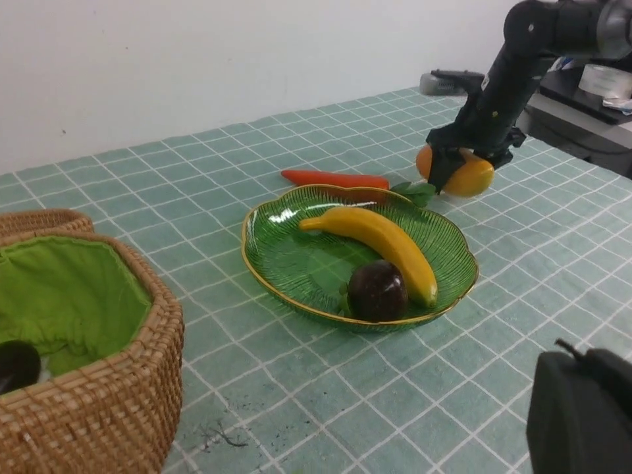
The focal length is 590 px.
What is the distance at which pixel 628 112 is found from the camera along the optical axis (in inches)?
45.90

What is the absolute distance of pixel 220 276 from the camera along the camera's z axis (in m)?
0.592

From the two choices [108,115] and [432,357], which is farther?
[108,115]

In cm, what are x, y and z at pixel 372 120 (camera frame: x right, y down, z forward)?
(9.4, -19.4, 98.4)

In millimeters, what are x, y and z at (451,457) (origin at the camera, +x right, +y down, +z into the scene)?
(103, 168, 447)

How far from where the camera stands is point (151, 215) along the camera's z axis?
2.190 ft

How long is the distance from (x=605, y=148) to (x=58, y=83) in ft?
3.342

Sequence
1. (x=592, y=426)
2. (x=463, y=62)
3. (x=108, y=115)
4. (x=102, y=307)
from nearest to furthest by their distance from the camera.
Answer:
(x=592, y=426) < (x=102, y=307) < (x=108, y=115) < (x=463, y=62)

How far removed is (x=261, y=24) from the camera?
83.4cm

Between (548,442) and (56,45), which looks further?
(56,45)

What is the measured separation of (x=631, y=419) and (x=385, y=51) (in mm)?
1004

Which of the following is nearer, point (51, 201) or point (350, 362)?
point (350, 362)

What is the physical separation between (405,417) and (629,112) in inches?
38.18

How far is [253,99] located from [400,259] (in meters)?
0.418

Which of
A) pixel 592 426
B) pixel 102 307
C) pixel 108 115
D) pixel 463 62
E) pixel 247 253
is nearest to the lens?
pixel 592 426

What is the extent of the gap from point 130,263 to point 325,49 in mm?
629

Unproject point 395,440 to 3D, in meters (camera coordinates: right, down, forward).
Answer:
(0.061, 0.156, 0.454)

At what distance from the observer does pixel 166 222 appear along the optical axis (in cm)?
66.1

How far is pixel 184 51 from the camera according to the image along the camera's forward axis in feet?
2.559

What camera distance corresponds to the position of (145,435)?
0.366 m

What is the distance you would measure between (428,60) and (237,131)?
1.455 feet

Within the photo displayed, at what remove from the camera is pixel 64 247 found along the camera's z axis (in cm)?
42.3

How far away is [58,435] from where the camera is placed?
0.321m
